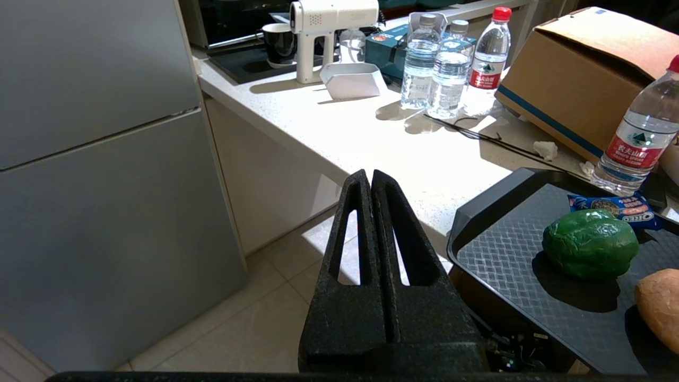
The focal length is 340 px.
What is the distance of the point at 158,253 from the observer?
1.01 metres

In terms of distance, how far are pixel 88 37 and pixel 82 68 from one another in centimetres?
6.3

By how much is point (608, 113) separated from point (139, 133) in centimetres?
95.4

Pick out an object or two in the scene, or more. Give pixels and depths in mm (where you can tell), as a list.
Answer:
- black tray [508, 255]: 448 mm
- green bell pepper [589, 242]: 407 mm
- blue snack packet [610, 207]

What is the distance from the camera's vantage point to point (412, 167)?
1.976ft

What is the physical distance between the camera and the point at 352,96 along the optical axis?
2.670 ft

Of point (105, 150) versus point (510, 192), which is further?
point (105, 150)

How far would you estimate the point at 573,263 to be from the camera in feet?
1.36

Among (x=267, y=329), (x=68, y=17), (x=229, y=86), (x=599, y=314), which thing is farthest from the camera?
(x=267, y=329)

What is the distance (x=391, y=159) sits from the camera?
62.3cm

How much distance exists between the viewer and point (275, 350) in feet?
3.96

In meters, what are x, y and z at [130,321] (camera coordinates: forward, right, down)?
(1.069, -0.664, 0.412)

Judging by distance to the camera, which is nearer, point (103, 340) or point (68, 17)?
point (68, 17)

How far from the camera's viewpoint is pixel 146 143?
0.84m

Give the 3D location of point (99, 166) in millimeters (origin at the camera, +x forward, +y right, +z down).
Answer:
(789, -560, -55)

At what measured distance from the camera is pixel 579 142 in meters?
0.60

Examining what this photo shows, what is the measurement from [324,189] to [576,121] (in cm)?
107.5

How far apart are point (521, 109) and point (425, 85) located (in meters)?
0.20
